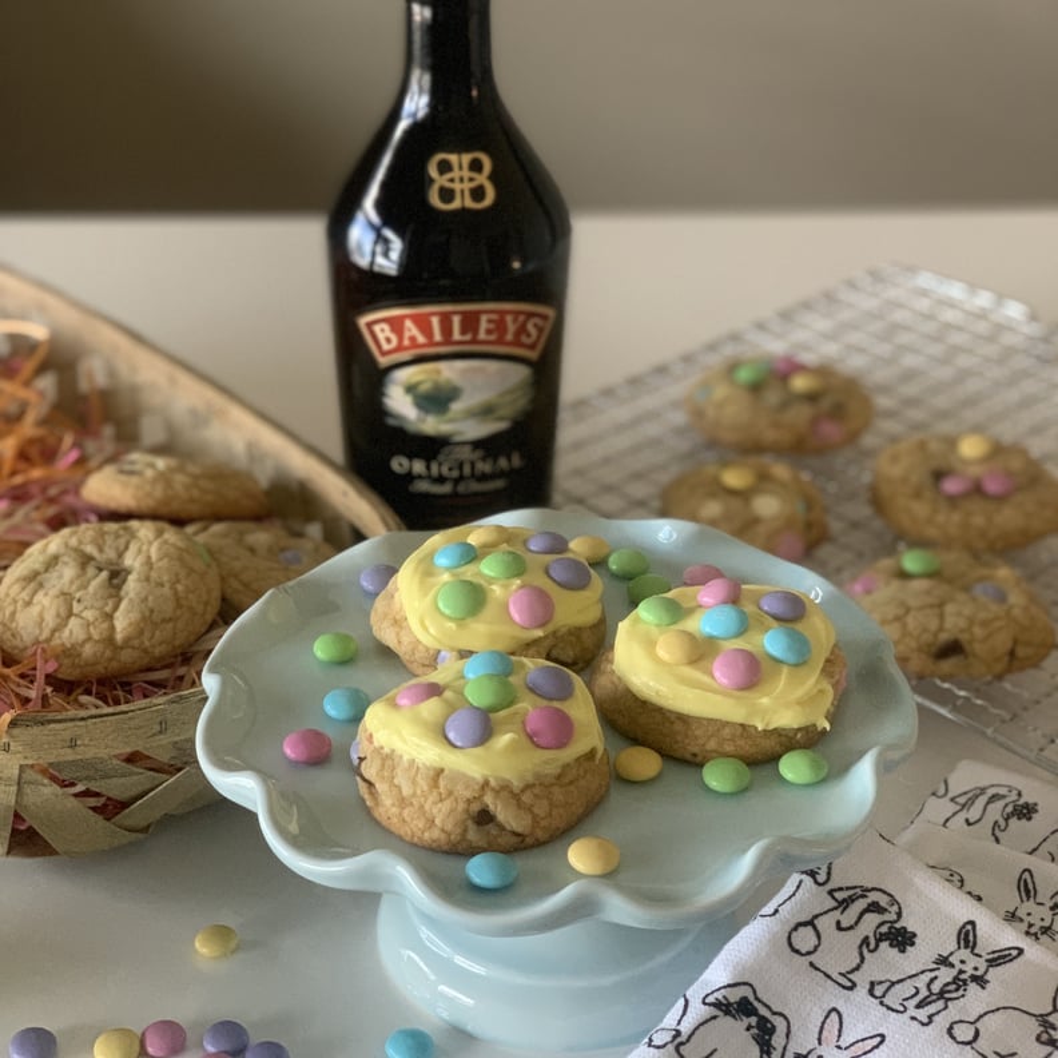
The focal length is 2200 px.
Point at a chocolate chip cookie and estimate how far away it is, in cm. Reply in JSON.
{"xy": [954, 612], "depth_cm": 80.1}
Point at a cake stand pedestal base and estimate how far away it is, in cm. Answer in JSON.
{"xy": [547, 975], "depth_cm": 65.2}
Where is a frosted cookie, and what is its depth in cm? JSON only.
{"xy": [722, 673], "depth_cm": 62.1}
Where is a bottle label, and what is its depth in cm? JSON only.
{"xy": [457, 330], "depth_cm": 78.3}
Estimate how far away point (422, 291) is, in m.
0.78
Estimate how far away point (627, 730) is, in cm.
63.4
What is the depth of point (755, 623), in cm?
63.8
